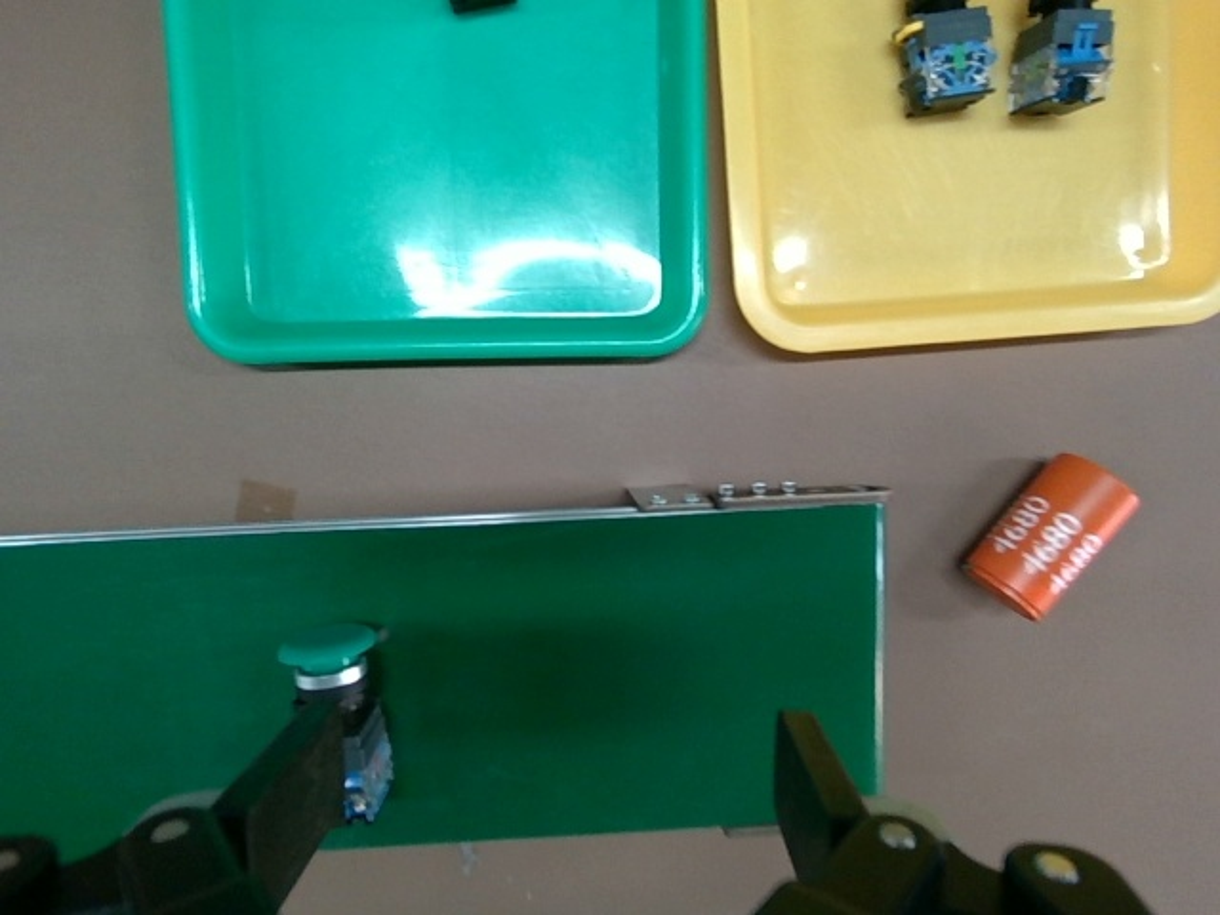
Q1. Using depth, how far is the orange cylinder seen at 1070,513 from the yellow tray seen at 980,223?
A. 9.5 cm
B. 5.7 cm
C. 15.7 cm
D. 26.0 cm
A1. C. 15.7 cm

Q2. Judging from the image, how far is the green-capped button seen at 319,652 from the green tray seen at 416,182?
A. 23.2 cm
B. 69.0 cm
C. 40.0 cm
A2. A. 23.2 cm

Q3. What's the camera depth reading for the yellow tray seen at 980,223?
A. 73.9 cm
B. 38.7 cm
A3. B. 38.7 cm

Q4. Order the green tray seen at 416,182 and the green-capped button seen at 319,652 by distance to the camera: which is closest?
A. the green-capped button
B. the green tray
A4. A. the green-capped button

